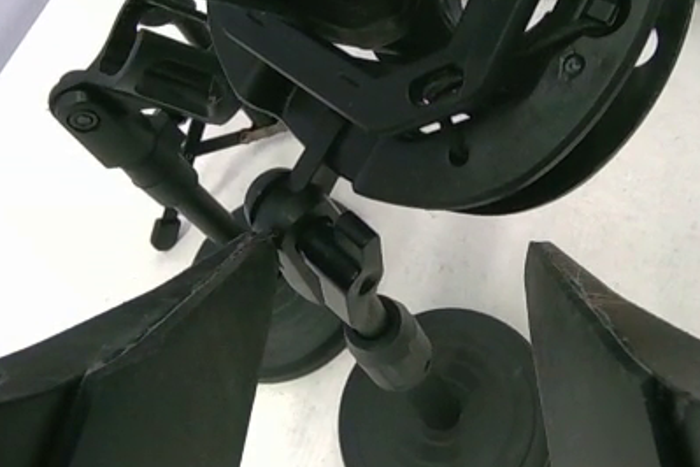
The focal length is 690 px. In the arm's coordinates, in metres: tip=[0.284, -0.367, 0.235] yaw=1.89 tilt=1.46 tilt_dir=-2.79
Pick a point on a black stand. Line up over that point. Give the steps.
Black stand: pixel (442, 434)
Spot straight below the gripper: (397, 253)
Offset right in the picture ≈ -0.038 m (measured in the arm's xy plane; from this camera angle, the point appears right of the landing spot)
Offset up in the picture ≈ 0.008 m (measured in the arm's xy plane; from this camera angle, the point appears below the landing spot)
Picture right, in the arm's axes = (cos(yaw), sin(yaw)) = (cos(1.89), sin(1.89)) = (-0.314, 0.949)
Picture up, in the arm's axes = (-sin(yaw), cos(yaw)) = (-0.949, -0.314)
Move = offset right * picture right + offset up * picture up = -0.038 * (-0.314, 0.949) + 0.008 * (-0.949, -0.314) = (0.004, -0.039) m
Target = tip + move = (0.284, -0.367) + (0.004, -0.039) = (0.288, -0.406) m
Length of the move = sqrt(0.004^2 + (-0.039)^2) = 0.039 m
Lined up already (within 0.02 m)? 0.039 >= 0.02, so no
